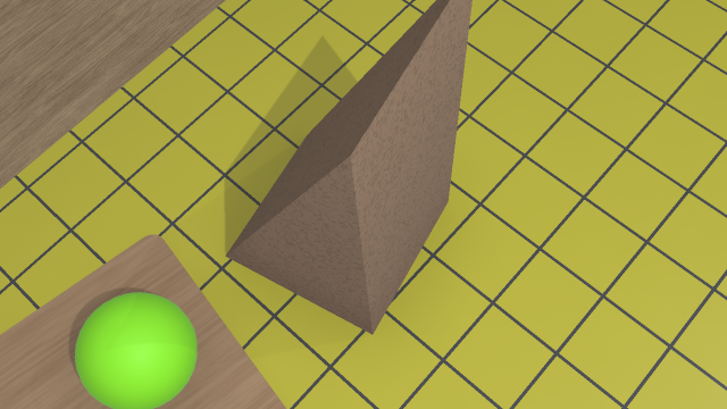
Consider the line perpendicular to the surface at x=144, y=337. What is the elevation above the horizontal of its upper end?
67°
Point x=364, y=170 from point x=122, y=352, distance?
164 millimeters
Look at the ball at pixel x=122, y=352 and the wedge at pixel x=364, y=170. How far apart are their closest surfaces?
41 millimeters
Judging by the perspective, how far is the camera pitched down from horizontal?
64°
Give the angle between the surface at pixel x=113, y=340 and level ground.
8°
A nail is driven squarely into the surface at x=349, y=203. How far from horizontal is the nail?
0°
